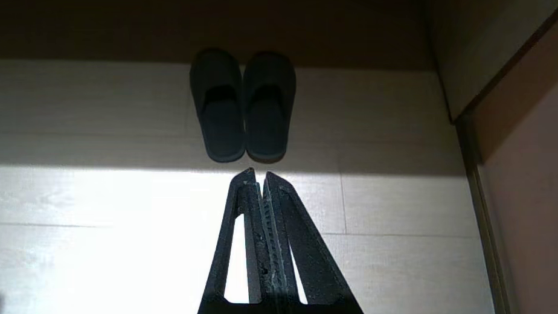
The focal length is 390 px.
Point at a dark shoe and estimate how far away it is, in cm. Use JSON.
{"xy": [214, 76], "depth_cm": 76.7}
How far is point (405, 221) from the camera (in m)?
0.725
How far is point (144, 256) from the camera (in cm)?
69.3
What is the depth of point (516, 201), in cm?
64.1
